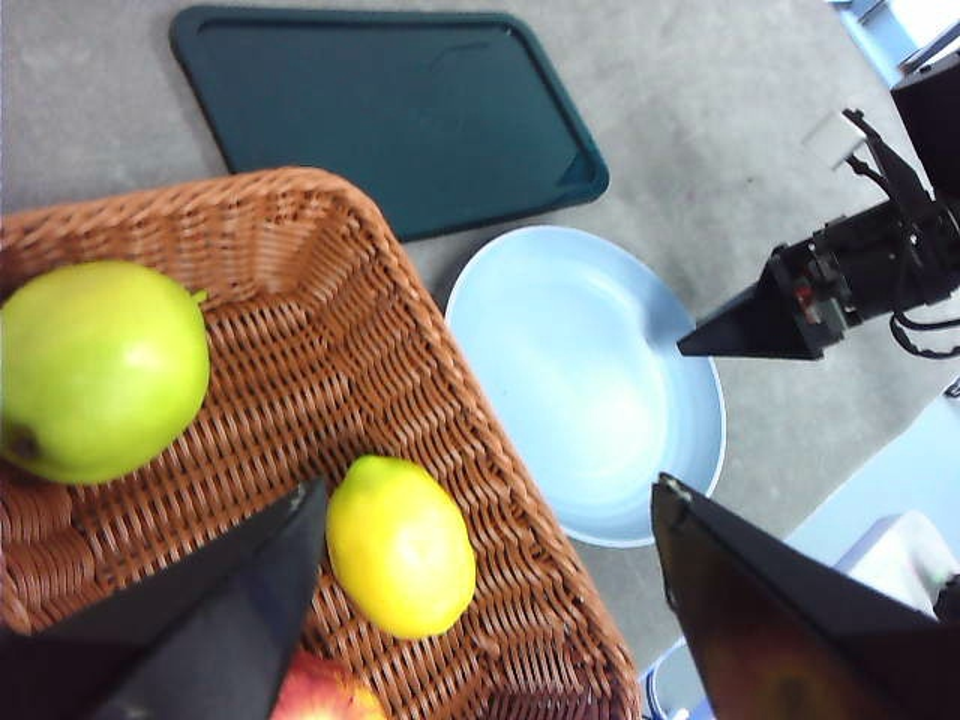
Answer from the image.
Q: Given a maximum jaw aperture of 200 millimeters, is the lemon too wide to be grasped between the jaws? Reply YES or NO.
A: NO
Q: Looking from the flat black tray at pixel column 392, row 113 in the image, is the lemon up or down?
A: down
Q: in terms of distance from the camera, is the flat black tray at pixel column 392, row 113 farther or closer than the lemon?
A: farther
